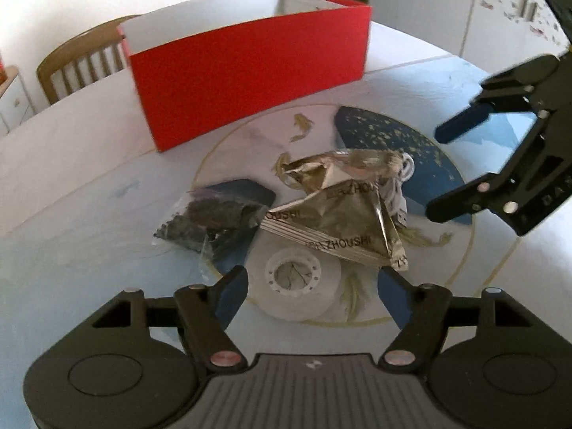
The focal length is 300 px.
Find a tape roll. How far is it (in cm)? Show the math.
Location: (295, 282)
Edge pixels: (245, 264), (338, 299)
Apparent size = sqrt((338 - 245)**2 + (299 - 264)**2) = 99 px
True size ~ 6.7 cm
Distance from the camera = focal length * true size / apparent size = 300 * 6.7 / 99 = 20.3 cm
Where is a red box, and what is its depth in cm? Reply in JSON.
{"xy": [212, 61], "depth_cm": 24.1}
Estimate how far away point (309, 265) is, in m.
0.196
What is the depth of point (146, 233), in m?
0.211
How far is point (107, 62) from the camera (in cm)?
81.1
